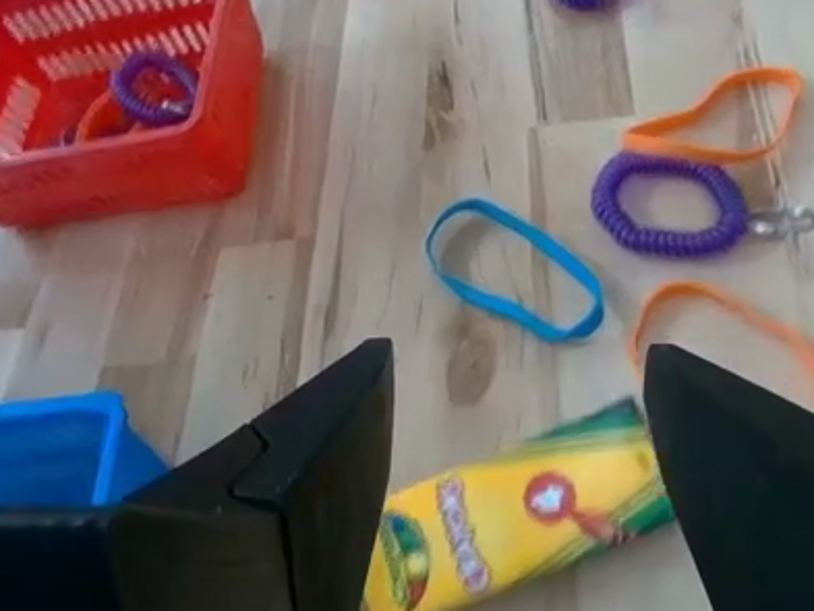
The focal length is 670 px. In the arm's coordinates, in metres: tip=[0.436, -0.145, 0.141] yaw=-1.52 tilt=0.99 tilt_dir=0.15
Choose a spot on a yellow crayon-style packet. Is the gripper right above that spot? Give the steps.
Yellow crayon-style packet: pixel (533, 508)
Where the gripper would land: (551, 541)
Error right in the image ~ -0.005 m
Error up in the image ~ 0.009 m
Image right, in the arm's axes = (cos(yaw), sin(yaw)) = (cos(-1.52), sin(-1.52)) = (0.051, -0.999)
Image up, in the arm's axes = (-sin(yaw), cos(yaw)) = (0.999, 0.051)
Move = error right * image right + error up * image up = -0.005 * (0.051, -0.999) + 0.009 * (0.999, 0.051) = (0.009, 0.005) m
New position = tip + move = (0.436, -0.145) + (0.009, 0.005) = (0.445, -0.140) m
Length of the move = sqrt(0.009**2 + 0.005**2) = 0.010 m
Lined up (within 0.02 m)? 0.010 < 0.02, so yes
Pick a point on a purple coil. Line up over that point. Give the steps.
Purple coil: pixel (686, 243)
Where the gripper would land: (551, 541)
Error right in the image ~ 0.055 m
Error up in the image ~ 0.094 m
Image right, in the arm's axes = (cos(yaw), sin(yaw)) = (cos(-1.52), sin(-1.52)) = (0.051, -0.999)
Image up, in the arm's axes = (-sin(yaw), cos(yaw)) = (0.999, 0.051)
Move = error right * image right + error up * image up = 0.055 * (0.051, -0.999) + 0.094 * (0.999, 0.051) = (0.097, -0.050) m
New position = tip + move = (0.436, -0.145) + (0.097, -0.050) = (0.533, -0.195) m
Length of the move = sqrt(0.097**2 + (-0.050)**2) = 0.109 m
Lined up before the move (within 0.02 m)? 0.109 >= 0.02, so no
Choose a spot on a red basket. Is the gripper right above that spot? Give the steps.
Red basket: pixel (36, 36)
Where the gripper would land: (551, 541)
Error right in the image ~ -0.235 m
Error up in the image ~ 0.243 m
Image right, in the arm's axes = (cos(yaw), sin(yaw)) = (cos(-1.52), sin(-1.52)) = (0.051, -0.999)
Image up, in the arm's axes = (-sin(yaw), cos(yaw)) = (0.999, 0.051)
Move = error right * image right + error up * image up = -0.235 * (0.051, -0.999) + 0.243 * (0.999, 0.051) = (0.231, 0.247) m
New position = tip + move = (0.436, -0.145) + (0.231, 0.247) = (0.667, 0.102) m
Length of the move = sqrt(0.231**2 + 0.247**2) = 0.338 m
Lined up (within 0.02 m)? 0.338 >= 0.02, so no
